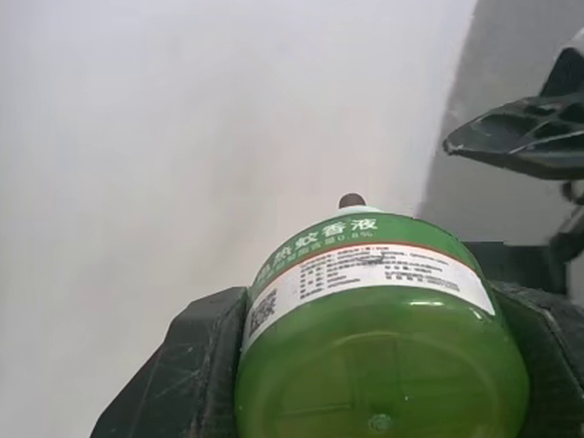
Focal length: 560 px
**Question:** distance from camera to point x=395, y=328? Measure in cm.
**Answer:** Somewhere near 6.9 centimeters.

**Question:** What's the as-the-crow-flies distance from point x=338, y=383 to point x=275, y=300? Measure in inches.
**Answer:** 0.6 inches or so.

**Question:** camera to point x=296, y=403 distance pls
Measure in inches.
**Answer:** Looks like 2.9 inches.

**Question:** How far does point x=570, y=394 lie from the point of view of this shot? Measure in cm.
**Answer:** 6.4 centimeters or so.

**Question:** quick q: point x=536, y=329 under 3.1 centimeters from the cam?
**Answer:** No.

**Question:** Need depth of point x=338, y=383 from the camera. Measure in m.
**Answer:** Around 0.072 meters.

